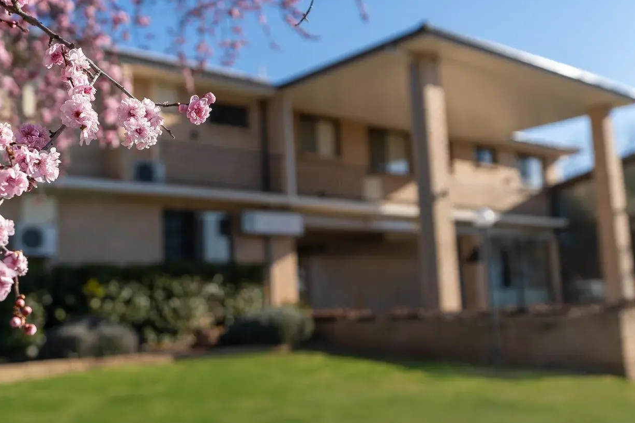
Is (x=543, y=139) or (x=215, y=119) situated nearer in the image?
(x=215, y=119)

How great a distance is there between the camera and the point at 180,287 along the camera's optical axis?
15.2 metres

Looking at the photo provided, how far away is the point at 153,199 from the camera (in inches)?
632

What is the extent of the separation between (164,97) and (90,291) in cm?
505

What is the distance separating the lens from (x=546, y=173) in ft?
89.6

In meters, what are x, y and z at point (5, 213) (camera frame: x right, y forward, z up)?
(-5.89, 13.43, -0.03)

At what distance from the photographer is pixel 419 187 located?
1497 cm

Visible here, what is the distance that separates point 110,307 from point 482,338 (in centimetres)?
706

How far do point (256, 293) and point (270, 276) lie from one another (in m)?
1.10

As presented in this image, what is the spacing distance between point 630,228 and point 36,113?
21.1 meters

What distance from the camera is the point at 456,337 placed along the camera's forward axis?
12637 millimetres

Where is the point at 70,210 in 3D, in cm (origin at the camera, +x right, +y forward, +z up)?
(-509, 1467, 1)

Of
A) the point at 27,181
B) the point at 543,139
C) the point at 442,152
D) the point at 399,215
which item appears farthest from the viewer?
the point at 543,139

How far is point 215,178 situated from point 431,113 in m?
5.43

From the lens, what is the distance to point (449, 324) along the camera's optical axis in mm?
12756

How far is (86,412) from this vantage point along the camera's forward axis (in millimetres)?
7547

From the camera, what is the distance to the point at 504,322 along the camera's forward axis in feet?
39.6

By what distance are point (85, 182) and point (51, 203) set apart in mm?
829

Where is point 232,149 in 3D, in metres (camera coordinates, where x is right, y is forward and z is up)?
(-2.08, 17.59, 1.54)

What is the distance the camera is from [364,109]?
19.3 metres

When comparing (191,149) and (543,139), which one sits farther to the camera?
(543,139)

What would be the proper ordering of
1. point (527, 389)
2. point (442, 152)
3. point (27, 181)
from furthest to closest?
point (442, 152), point (527, 389), point (27, 181)

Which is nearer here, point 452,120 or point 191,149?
point 191,149
